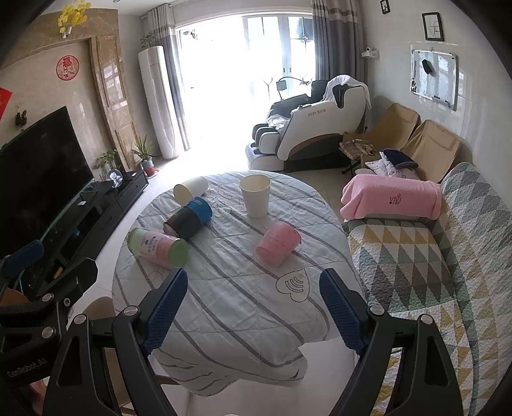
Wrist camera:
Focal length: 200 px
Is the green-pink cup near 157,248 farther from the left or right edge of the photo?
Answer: right
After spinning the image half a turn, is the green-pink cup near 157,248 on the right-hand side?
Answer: yes
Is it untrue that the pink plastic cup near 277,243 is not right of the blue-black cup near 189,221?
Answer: yes
